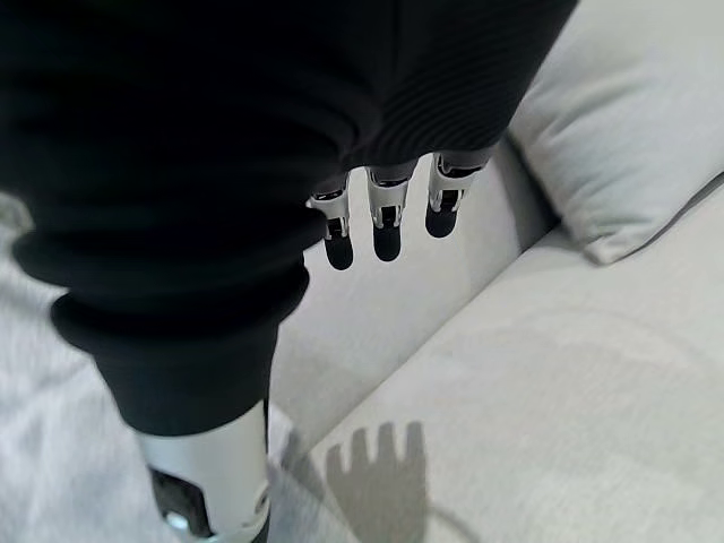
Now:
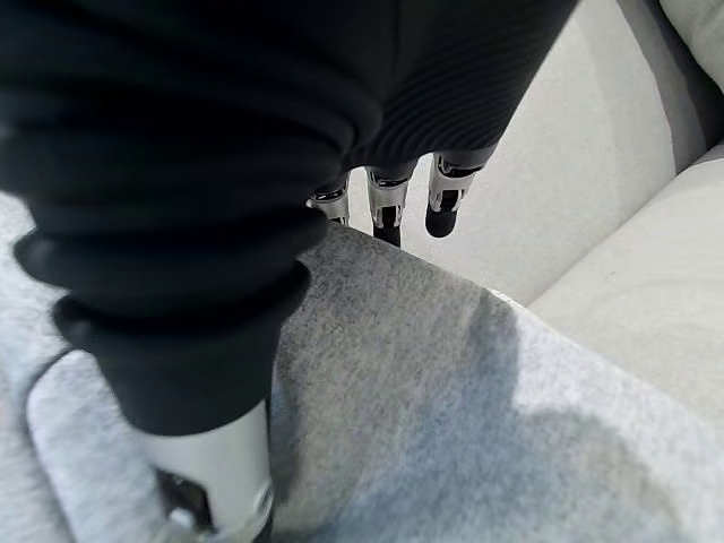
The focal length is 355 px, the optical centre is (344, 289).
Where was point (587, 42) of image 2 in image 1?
hidden
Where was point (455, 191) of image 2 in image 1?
on the gripper
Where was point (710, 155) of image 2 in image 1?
[548, 238]
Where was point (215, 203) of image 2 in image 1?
on the gripper
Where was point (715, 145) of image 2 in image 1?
[554, 228]
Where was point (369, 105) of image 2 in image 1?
on the gripper
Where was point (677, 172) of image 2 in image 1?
[519, 252]
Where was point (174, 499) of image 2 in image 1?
on the gripper
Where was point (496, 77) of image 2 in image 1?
on the gripper
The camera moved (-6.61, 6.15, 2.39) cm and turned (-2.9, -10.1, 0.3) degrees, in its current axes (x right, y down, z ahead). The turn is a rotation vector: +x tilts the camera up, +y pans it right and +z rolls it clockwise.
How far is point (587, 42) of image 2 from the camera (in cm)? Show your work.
In image 1: hidden, so can't triangulate
Estimated depth ≈ 35.0 cm
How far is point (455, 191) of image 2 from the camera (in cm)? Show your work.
In image 1: it moves with the camera, so can't triangulate
Estimated depth ≈ 14.4 cm
